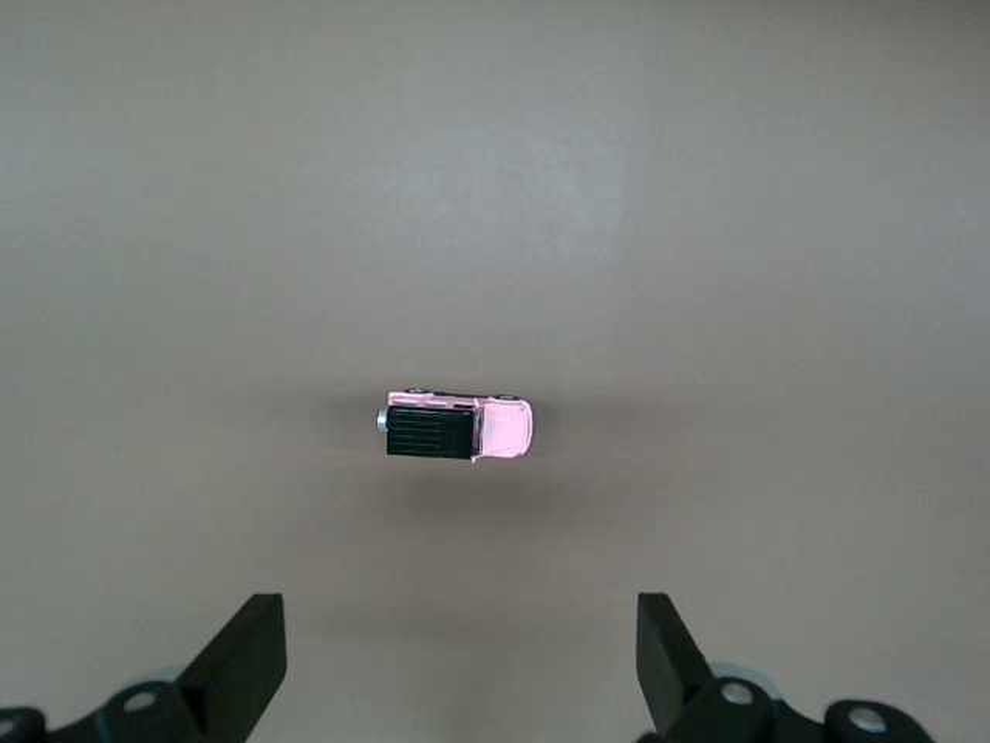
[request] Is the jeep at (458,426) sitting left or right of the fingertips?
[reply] left
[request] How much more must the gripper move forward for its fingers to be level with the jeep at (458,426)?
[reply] 326 millimetres
